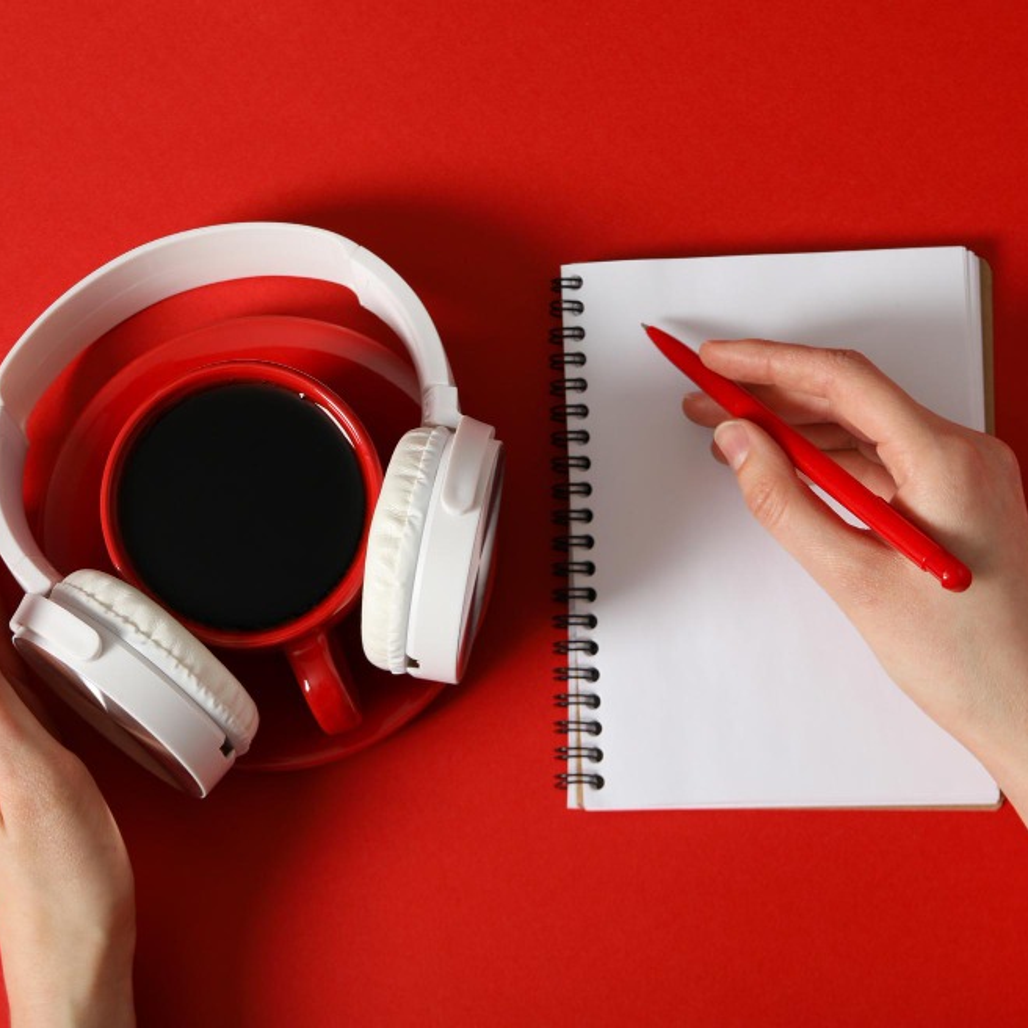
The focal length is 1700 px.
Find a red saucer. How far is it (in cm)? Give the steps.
Pixel: (101, 423)
Endpoints: (110, 336), (367, 743)
Span in the image = sqrt((367 - 110)**2 + (743 - 336)**2) = 481 px
Actual span ~ 17.2 cm
Depth = focal length * actual span / span in the image = 1700 * 17.2 / 481 = 60.8 cm
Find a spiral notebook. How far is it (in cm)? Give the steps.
Pixel: (698, 558)
Endpoints: (716, 803), (754, 257)
Span in the image = sqrt((754 - 716)**2 + (803 - 257)**2) = 547 px
Actual span ~ 19.5 cm
Depth = focal length * actual span / span in the image = 1700 * 19.5 / 547 = 60.6 cm
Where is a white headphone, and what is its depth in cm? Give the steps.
Pixel: (146, 638)
Endpoints: (47, 676), (437, 342)
Span in the image = sqrt((437 - 47)**2 + (676 - 342)**2) = 513 px
Actual span ~ 16.3 cm
Depth = focal length * actual span / span in the image = 1700 * 16.3 / 513 = 54.0 cm
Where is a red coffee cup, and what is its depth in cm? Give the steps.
Pixel: (243, 458)
Endpoints: (187, 373), (343, 731)
Span in the image = sqrt((343 - 187)**2 + (731 - 373)**2) = 391 px
Actual span ~ 13.0 cm
Depth = focal length * actual span / span in the image = 1700 * 13.0 / 391 = 56.5 cm
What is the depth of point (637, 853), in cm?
60.2
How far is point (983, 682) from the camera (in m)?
0.536
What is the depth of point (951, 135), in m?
0.629
